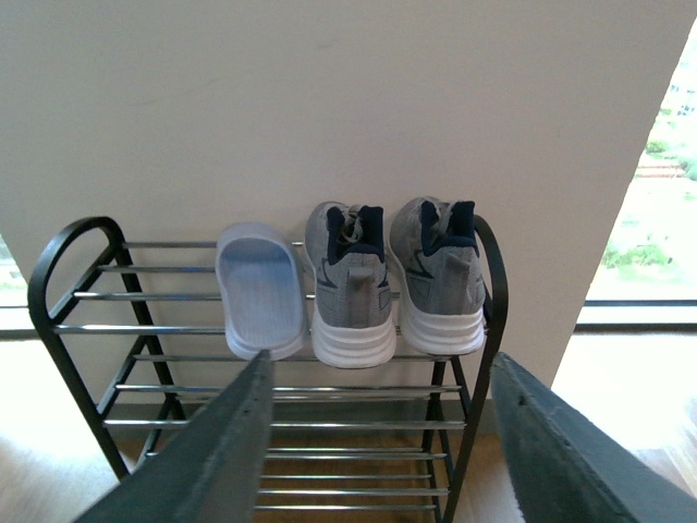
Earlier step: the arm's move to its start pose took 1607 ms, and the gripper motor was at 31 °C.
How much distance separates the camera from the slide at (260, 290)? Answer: 48.6 cm.
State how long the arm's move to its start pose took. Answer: The move to the start pose took 1607 ms.
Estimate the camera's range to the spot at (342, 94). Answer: 51.2 cm.
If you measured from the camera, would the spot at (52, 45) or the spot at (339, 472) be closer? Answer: The spot at (52, 45).
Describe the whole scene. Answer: A metal rack with black curved sides stands on a wooden floor against a plain pale wall. A pale slipper and a pair of grey sneakers with white soles sit on its upper level. Bright windows show at both sides, and dark gripper fingers reach in from the bottom.
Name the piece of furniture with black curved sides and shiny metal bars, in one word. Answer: Rack
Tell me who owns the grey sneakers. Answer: Can't tell from the photo.
